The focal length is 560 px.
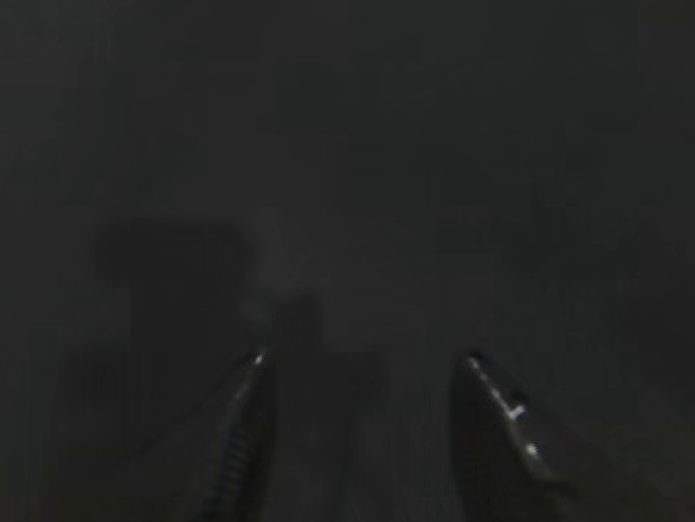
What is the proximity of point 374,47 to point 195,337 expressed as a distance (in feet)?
0.613

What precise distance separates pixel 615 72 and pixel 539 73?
0.134 ft

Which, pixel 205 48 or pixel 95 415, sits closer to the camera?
pixel 95 415

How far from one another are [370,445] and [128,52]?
250mm

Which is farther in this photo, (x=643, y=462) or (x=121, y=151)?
(x=121, y=151)

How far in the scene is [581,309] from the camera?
0.262 metres

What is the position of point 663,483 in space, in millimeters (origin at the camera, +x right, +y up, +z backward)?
(131, -92, -236)

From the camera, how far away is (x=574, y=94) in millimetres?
300

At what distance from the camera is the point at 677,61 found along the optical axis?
0.302 metres

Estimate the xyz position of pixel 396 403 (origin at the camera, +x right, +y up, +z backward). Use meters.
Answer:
(0.022, -0.063, -0.250)

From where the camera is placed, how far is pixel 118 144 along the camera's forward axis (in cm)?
29.7

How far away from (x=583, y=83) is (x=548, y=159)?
0.172 ft

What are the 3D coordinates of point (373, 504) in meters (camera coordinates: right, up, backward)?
(0.011, -0.101, -0.237)

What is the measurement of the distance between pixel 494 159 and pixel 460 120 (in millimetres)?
29

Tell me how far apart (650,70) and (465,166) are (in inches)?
4.67

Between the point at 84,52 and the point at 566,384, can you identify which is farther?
the point at 84,52

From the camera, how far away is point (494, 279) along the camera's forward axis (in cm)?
26.7

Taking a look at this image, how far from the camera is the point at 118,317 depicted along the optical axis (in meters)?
0.266

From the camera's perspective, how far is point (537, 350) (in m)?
0.256

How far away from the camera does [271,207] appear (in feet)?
0.928

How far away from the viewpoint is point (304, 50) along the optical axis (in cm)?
31.5
